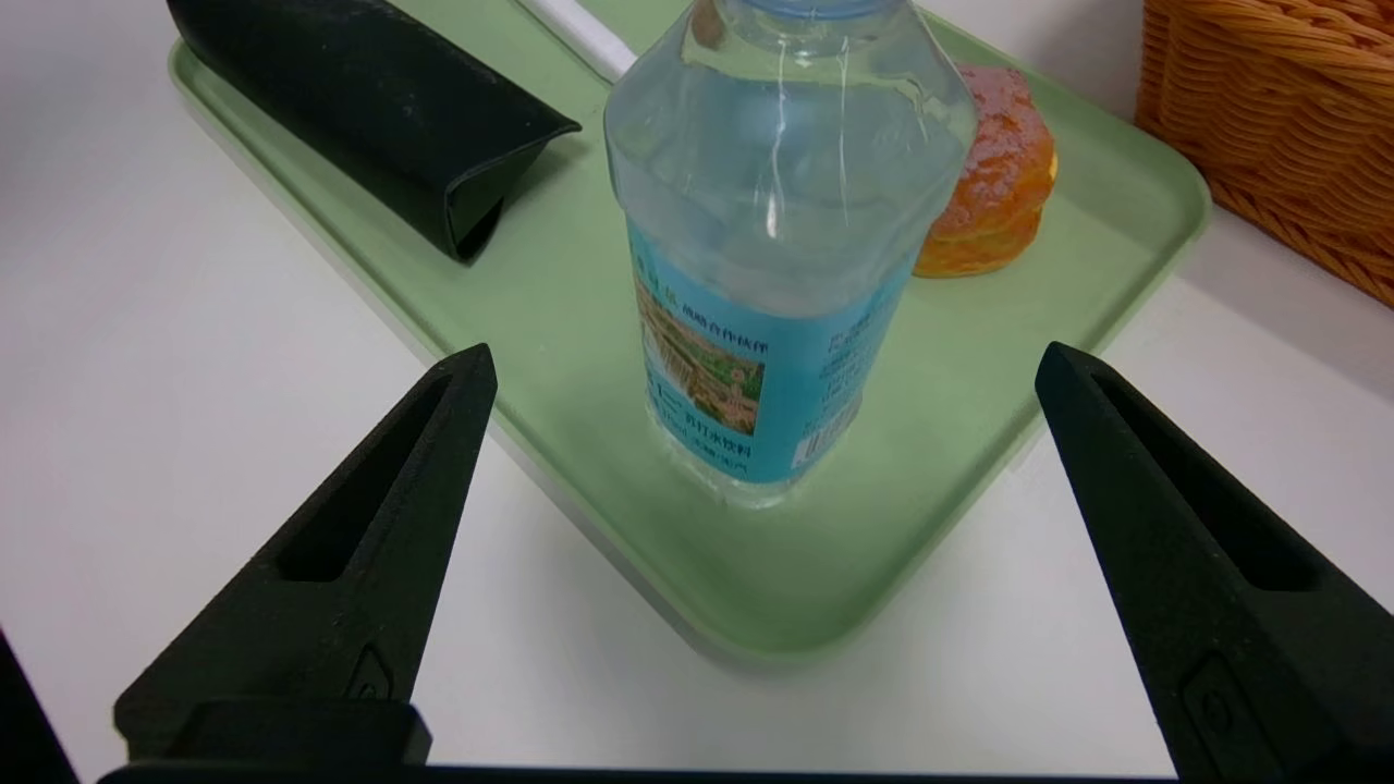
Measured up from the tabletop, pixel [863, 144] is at 0.136 m.
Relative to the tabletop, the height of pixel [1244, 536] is 0.137 m.
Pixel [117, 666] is 0.000 m above the tabletop.
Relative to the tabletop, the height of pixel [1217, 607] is 0.140 m.
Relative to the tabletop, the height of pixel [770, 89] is 0.143 m.
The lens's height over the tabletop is 0.215 m.
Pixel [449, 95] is 0.040 m above the tabletop.
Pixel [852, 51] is 0.149 m above the tabletop.
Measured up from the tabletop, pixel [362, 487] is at 0.133 m.
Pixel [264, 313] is 0.000 m above the tabletop.
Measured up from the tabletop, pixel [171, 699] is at 0.150 m.
